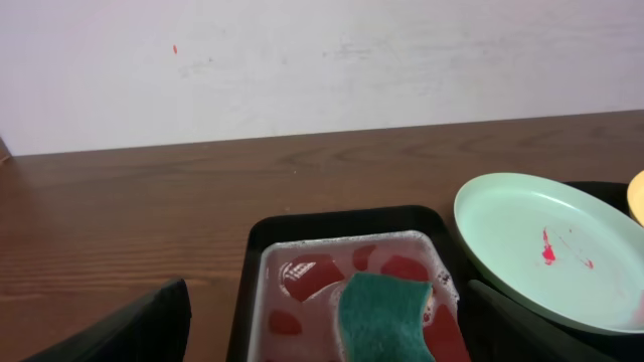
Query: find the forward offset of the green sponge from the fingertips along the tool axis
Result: 113 millimeters
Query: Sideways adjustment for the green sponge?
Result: right by 45 millimeters
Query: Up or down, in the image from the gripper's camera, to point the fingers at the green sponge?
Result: down
